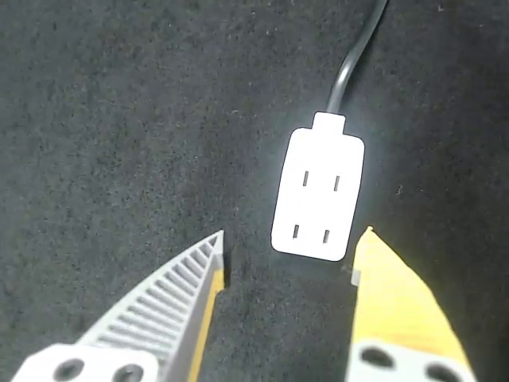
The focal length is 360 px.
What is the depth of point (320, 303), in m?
0.16
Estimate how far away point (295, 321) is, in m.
0.16
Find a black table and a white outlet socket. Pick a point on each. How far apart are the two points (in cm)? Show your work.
Black table: pixel (120, 119), depth ≈ 15.4 cm
White outlet socket: pixel (318, 195), depth ≈ 13.6 cm
Difference across the image ≈ 8.7 cm
Depth difference = 15.4 - 13.6 = 1.8 cm
Total distance = √(difference across the image² + depth difference²) = √(8.7² + 1.8²) = 8.9 cm
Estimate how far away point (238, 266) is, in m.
0.16
